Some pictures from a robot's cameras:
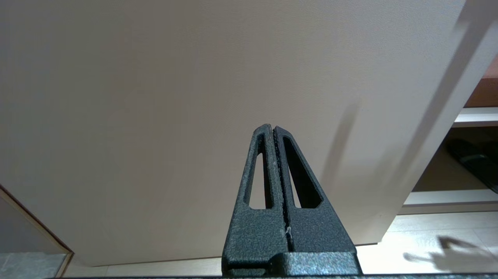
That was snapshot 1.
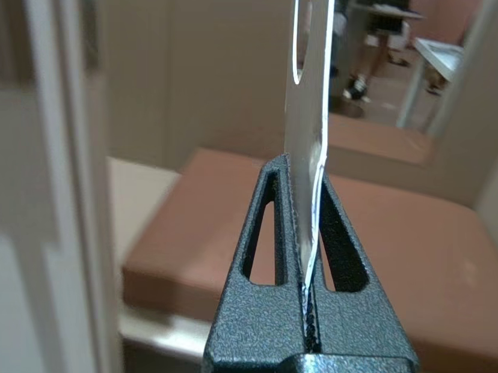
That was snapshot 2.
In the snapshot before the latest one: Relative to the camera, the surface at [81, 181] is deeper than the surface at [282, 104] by 102 mm.
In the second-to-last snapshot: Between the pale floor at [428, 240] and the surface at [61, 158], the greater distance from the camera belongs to the pale floor at [428, 240].
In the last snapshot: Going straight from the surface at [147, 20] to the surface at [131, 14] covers 37 mm.
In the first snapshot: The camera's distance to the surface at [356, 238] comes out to 795 mm.
